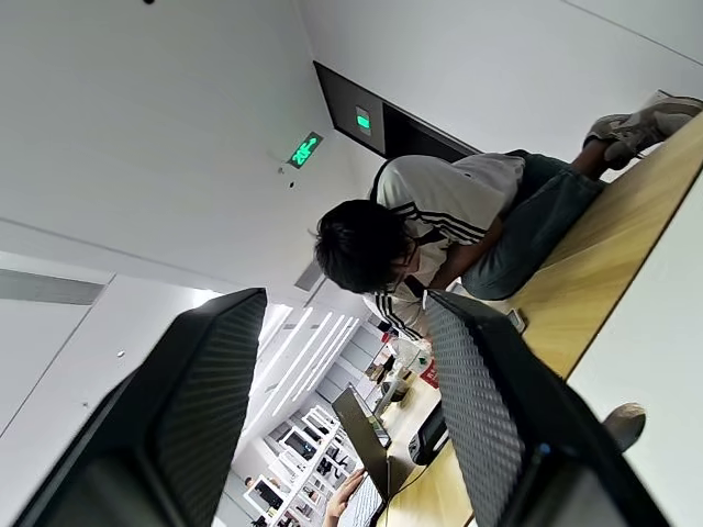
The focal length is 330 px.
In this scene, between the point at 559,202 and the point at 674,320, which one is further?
the point at 559,202

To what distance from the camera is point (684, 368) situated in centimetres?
25.5

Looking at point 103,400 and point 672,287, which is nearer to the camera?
point 103,400

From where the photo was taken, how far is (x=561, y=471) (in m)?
0.05

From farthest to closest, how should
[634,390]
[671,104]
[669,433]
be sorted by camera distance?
[671,104]
[634,390]
[669,433]

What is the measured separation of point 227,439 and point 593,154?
3.408 feet

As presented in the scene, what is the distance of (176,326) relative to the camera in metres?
0.07

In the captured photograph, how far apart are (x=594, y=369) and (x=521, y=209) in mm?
635

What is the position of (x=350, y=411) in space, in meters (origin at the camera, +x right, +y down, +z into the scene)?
(-0.003, 0.353, 0.903)

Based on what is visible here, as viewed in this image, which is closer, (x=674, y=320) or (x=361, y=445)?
(x=674, y=320)

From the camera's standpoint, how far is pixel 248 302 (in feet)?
0.29

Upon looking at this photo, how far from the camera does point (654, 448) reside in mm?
236

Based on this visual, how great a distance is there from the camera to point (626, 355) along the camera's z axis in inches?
12.93

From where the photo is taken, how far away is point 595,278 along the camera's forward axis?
511 millimetres

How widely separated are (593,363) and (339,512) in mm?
995

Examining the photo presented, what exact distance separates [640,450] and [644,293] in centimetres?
19.8

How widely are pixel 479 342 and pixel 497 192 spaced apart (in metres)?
0.87

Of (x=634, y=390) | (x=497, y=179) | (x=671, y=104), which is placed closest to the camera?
(x=634, y=390)

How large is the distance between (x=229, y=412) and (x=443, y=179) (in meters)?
0.83

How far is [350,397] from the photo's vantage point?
3.232 feet

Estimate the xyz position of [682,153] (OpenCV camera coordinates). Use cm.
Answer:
(50.9, -19.7, 50.4)

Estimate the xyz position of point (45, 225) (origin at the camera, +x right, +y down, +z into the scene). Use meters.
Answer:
(-1.634, -0.298, 1.766)

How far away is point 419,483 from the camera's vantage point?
620mm
